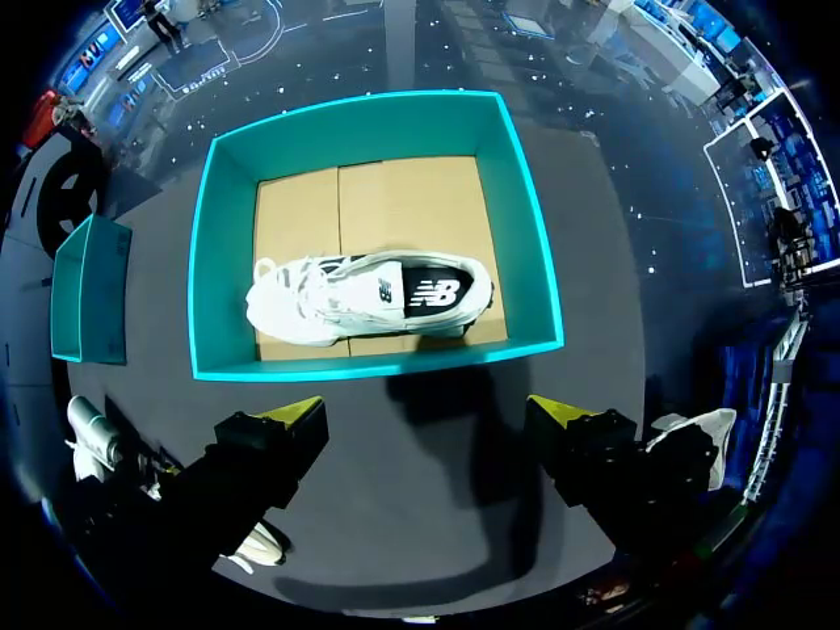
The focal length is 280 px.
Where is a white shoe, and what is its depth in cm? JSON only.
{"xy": [374, 295], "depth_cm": 25.7}
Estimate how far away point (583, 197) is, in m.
0.40
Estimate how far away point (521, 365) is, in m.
0.36
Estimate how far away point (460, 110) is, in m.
0.28
